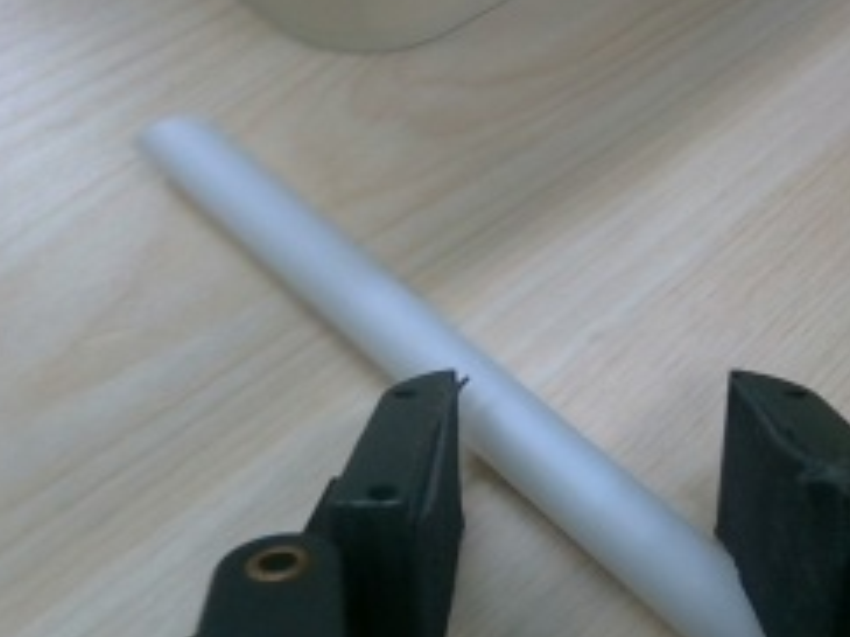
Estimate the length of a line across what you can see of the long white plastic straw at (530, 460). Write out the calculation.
Actual span ≈ 1.1 cm
Edge pixels: (513, 481), (564, 424)
Span in the image = √((564 - 513)² + (481 - 424)²) = 76 px
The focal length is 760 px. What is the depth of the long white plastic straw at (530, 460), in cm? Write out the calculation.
Distance = focal length · actual span / span in the image = 760 · 1.1 / 76 = 11.0 cm
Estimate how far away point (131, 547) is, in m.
0.109
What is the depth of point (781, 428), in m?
0.081
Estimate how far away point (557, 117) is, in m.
0.149
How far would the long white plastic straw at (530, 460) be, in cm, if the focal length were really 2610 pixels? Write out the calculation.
Distance = focal length · actual span / span in the image = 2610 · 1.1 / 76 = 37.8 cm
